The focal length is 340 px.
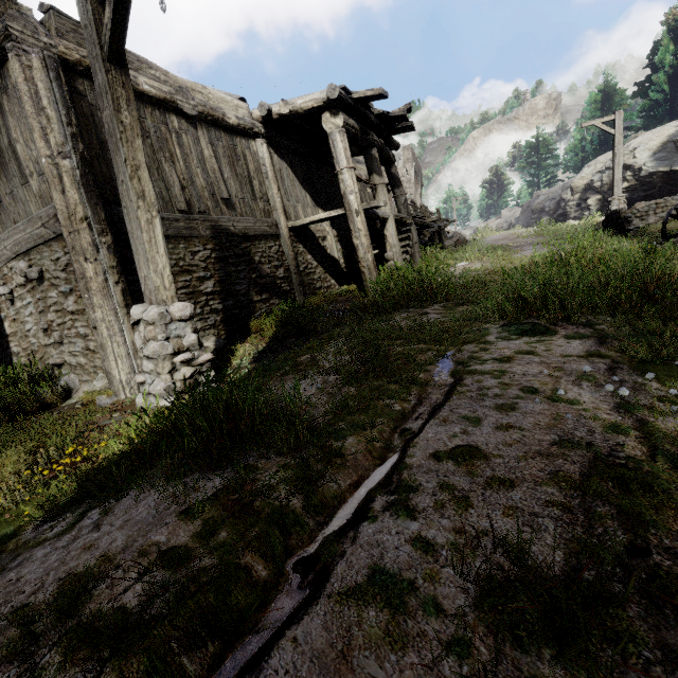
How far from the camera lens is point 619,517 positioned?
4.91 ft

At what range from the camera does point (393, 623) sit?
1.29 metres

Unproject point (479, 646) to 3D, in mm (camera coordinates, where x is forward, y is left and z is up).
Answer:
(1157, -479, -1051)

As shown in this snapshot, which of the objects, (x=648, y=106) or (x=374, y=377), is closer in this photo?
(x=374, y=377)

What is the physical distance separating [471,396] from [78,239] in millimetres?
5290

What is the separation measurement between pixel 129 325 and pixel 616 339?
234 inches

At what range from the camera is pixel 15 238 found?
17.8 ft

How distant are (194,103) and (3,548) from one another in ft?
25.7

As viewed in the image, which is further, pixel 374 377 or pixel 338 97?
pixel 338 97

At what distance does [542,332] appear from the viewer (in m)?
3.83

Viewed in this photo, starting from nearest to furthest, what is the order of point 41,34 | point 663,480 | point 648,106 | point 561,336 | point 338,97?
point 663,480
point 561,336
point 41,34
point 338,97
point 648,106

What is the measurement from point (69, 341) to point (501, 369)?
6.16m

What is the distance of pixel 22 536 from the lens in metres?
2.21

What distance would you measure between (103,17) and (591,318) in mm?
6342

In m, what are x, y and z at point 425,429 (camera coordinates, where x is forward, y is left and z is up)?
(2.49, -0.63, -0.67)

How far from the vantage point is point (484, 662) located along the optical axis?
1034 millimetres

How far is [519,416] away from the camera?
238cm

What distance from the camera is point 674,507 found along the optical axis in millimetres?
1509

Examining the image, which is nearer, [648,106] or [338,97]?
[338,97]

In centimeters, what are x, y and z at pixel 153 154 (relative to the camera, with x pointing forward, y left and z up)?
(606, 332, 331)

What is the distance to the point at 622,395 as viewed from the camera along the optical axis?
2.34 meters

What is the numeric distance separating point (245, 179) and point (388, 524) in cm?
840

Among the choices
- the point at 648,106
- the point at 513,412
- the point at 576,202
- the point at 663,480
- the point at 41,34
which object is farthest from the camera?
the point at 648,106
